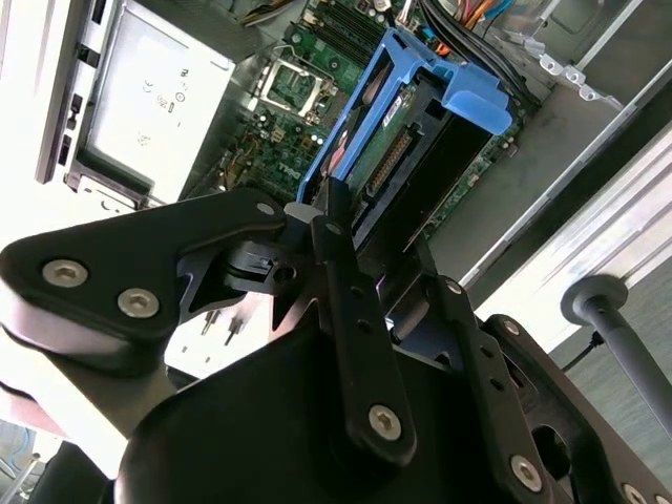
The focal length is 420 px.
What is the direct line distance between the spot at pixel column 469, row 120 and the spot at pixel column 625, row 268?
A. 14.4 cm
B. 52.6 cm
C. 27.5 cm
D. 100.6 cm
B
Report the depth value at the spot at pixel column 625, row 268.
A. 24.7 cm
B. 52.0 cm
B
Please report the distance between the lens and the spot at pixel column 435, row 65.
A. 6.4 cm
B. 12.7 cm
B
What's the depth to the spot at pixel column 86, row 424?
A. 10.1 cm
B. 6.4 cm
B
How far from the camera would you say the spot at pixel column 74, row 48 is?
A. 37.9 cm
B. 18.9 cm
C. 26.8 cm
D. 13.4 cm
C
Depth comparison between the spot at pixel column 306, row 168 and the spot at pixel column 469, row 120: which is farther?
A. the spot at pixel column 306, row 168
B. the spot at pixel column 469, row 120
A
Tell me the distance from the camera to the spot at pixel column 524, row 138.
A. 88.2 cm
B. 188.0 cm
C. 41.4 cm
C
